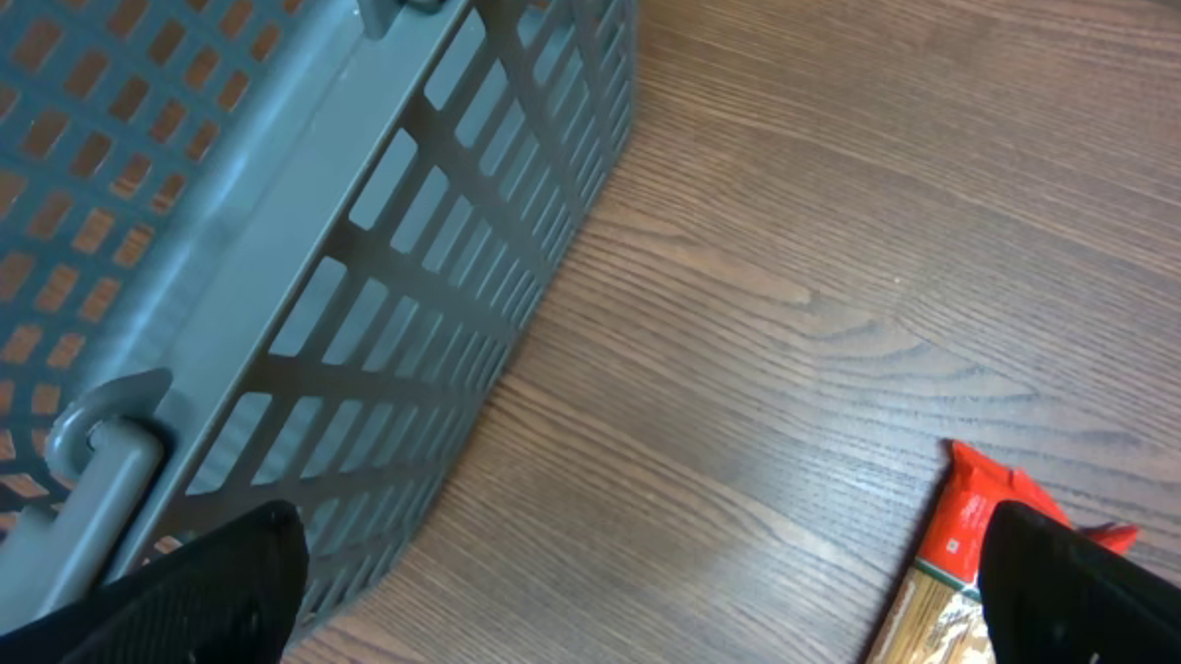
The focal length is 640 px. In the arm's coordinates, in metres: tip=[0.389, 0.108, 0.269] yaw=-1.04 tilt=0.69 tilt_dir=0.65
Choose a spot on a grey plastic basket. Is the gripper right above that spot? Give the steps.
Grey plastic basket: pixel (308, 150)
Going straight down, the gripper lands at: (677, 482)
Gap right in the picture ≈ -0.068 m
Gap up in the picture ≈ 0.072 m
Picture right, in the arm's axes = (cos(yaw), sin(yaw)) = (cos(-1.04), sin(-1.04)) = (0.506, -0.862)
Picture up, in the arm's axes = (-sin(yaw), cos(yaw)) = (0.862, 0.506)
Move = gap right · picture right + gap up · picture up = -0.068 · (0.506, -0.862) + 0.072 · (0.862, 0.506) = (0.028, 0.095) m
New position = tip + move = (0.389, 0.108) + (0.028, 0.095) = (0.417, 0.203) m
Length of the move = √(0.028² + 0.095²) = 0.099 m
Lined up (within 0.02 m)? 0.099 ≥ 0.02, so no
